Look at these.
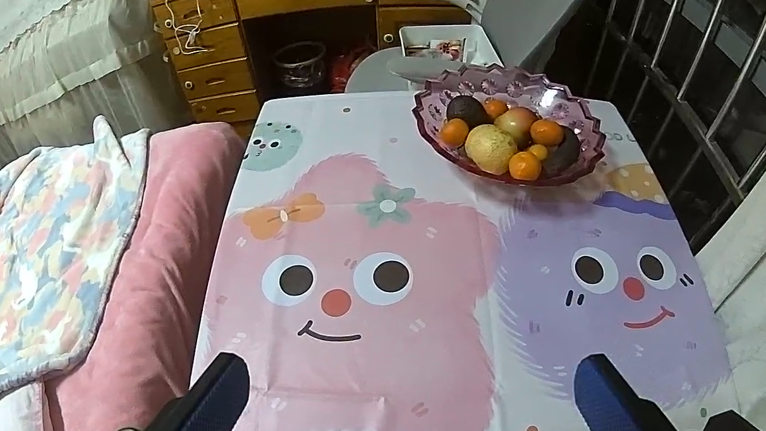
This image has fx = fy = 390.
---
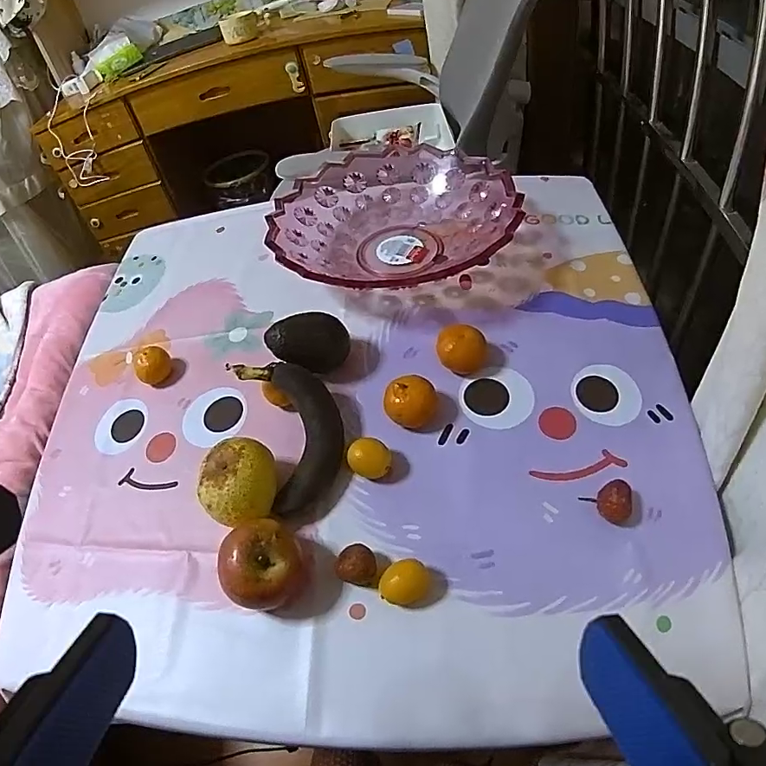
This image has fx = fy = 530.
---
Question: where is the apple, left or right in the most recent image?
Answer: left

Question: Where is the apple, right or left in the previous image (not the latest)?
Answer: right

